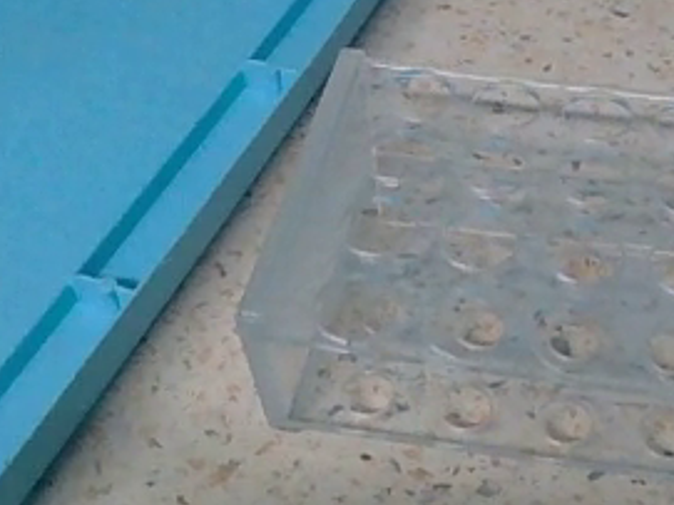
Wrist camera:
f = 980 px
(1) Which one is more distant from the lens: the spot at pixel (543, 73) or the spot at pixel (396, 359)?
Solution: the spot at pixel (543, 73)
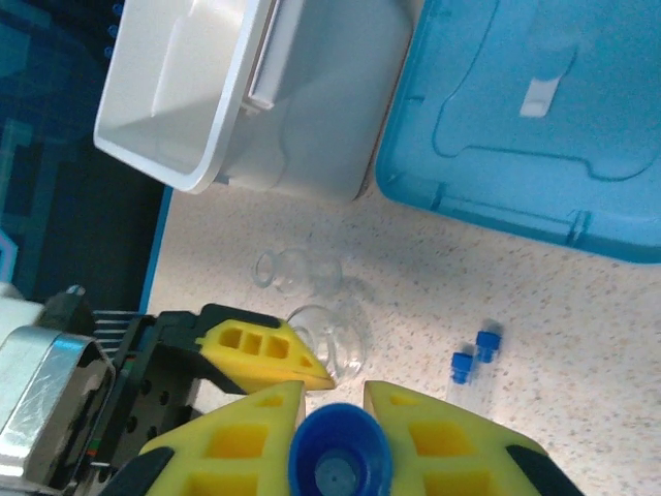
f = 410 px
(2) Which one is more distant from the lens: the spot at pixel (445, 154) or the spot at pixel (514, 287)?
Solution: the spot at pixel (445, 154)
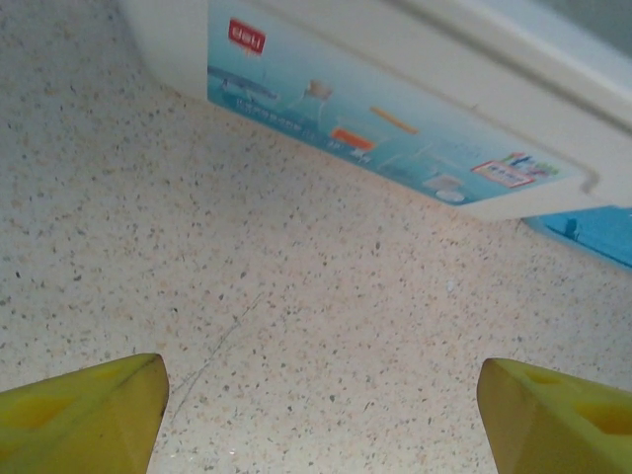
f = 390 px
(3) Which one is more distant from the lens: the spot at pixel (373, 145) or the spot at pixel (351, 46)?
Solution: the spot at pixel (373, 145)
